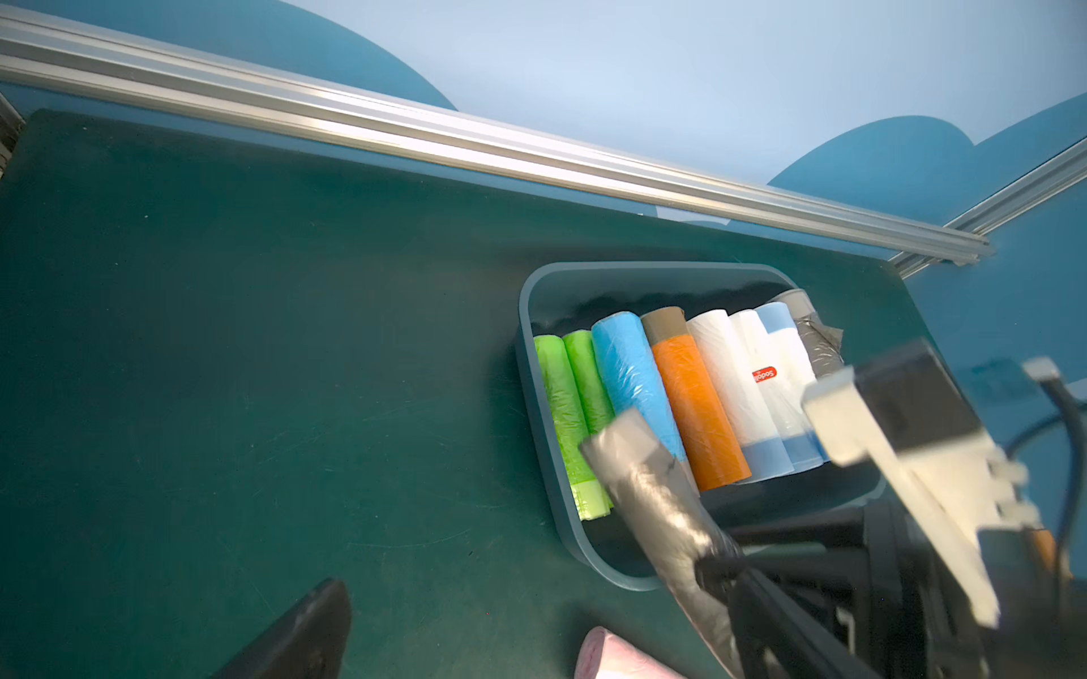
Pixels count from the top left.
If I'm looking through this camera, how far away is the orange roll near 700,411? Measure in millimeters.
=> 298 mm
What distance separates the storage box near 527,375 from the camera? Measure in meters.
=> 0.301 m
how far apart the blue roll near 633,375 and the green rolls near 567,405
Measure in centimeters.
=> 5.7 cm
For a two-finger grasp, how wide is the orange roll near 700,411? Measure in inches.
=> 1.5 in
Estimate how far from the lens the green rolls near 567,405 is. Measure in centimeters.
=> 31.2 cm
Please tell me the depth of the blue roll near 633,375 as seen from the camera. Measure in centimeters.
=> 29.7 cm
